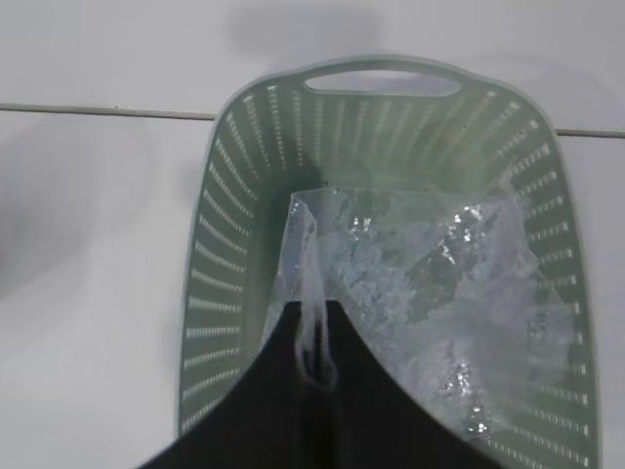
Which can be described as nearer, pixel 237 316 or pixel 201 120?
pixel 237 316

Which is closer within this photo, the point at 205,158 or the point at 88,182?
the point at 205,158

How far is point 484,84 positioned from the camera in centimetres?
20.7

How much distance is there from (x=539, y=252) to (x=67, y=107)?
27.7 cm

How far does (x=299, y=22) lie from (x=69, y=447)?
0.280 m

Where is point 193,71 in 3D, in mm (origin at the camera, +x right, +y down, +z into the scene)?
(-75, -91, 303)

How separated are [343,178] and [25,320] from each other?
196mm

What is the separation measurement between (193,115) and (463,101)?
0.163 m

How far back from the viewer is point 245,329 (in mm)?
250

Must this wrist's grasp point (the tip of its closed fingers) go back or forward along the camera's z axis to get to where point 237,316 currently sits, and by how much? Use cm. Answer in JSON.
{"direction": "forward", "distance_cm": 12.1}

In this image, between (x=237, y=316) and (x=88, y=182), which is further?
(x=88, y=182)

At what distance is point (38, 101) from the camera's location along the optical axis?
29.6cm

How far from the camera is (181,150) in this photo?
292 millimetres

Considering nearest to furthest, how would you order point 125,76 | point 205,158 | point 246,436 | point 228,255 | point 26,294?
point 246,436, point 205,158, point 228,255, point 26,294, point 125,76

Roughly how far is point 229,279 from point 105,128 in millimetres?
135

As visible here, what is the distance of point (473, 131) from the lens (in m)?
0.237

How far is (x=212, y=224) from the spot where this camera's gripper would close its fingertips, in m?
0.099

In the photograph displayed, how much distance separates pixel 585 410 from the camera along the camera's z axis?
0.184 m

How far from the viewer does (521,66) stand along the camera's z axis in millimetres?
310

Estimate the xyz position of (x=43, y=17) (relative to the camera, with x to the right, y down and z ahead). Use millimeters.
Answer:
(-172, -127, 308)

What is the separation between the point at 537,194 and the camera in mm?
218

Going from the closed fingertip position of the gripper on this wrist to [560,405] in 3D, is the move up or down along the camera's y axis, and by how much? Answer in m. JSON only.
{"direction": "down", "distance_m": 0.052}

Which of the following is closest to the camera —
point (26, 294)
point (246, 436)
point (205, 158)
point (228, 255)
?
point (246, 436)

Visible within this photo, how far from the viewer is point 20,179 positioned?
0.285 metres

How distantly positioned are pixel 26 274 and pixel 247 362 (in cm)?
13.8

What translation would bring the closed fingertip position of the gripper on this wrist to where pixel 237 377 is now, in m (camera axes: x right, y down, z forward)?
(-0.036, 0.053, 0.113)

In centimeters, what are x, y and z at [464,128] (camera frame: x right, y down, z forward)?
(7.4, -4.3, 23.8)
